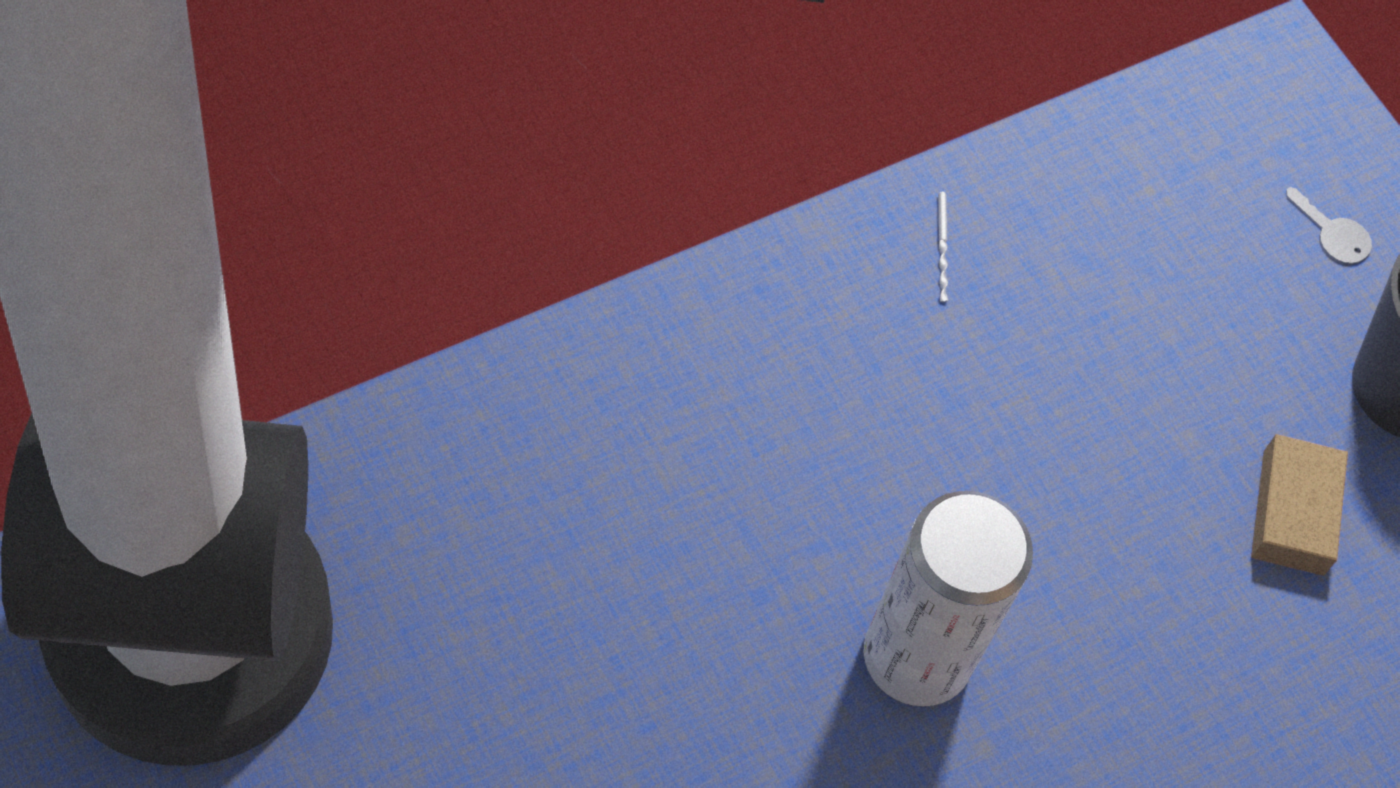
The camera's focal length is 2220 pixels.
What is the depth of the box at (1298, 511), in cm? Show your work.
Real size ≈ 6.4 cm
Edges: (1292, 567), (1307, 442)
Apparent size = √((1307 - 1292)² + (567 - 442)²) = 126 px
Depth = focal length × real size / apparent size = 2220 × 6.4 / 126 = 112.8 cm
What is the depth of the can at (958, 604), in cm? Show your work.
Real size ≈ 5.1 cm
Edges: (891, 575), (1000, 622)
Apparent size = √((1000 - 891)² + (622 - 575)²) = 119 px
Depth = focal length × real size / apparent size = 2220 × 5.1 / 119 = 95.1 cm
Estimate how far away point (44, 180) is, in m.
0.676
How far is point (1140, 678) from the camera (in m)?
1.063
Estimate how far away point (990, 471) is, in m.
1.108
